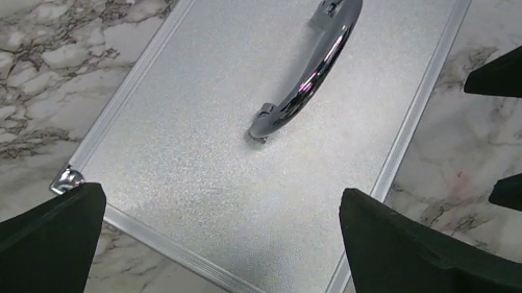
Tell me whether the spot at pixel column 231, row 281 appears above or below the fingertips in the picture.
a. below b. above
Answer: a
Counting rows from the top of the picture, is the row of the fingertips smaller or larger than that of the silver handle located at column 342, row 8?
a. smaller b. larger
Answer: b
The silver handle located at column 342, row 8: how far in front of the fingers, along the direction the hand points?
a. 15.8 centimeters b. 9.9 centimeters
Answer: b
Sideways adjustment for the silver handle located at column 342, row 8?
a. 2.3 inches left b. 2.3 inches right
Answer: b
